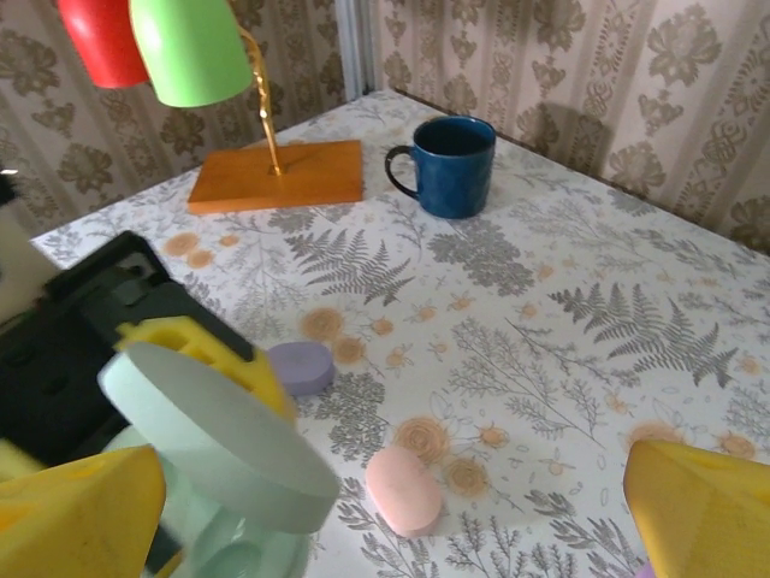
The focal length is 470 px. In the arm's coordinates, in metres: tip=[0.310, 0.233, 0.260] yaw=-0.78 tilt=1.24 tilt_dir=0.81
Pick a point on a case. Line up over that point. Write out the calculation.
Case: pixel (230, 530)
Spot straight below the gripper: below the image
Error right in the image ≈ -0.037 m
Error up in the image ≈ -0.005 m, after correcting for the viewing angle (in raw pixels, the point is above the landing spot)
Image right, in the arm's axes = (cos(yaw), sin(yaw)) = (cos(-0.78), sin(-0.78)) = (0.711, -0.703)
Image up, in the arm's axes = (-sin(yaw), cos(yaw)) = (0.703, 0.711)
Move = error right × image right + error up × image up = -0.037 × (0.711, -0.703) + (-0.005) × (0.703, 0.711) = (-0.030, 0.022) m
Goal = tip + move = (0.310, 0.233) + (-0.030, 0.022) = (0.280, 0.255) m
Distance to move = √((-0.030)² + 0.022²) = 0.037 m
Already lined up (within 0.02 m)? 0.037 ≥ 0.02, so no
